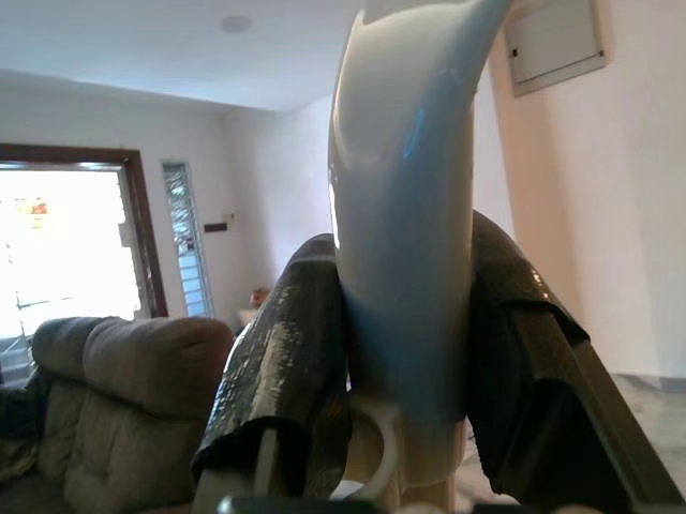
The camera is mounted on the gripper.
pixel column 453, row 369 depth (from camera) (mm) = 69
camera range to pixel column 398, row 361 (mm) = 67
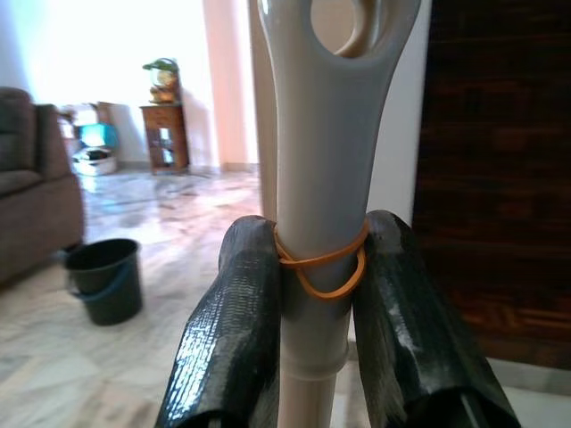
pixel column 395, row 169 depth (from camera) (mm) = 959
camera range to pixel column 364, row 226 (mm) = 82
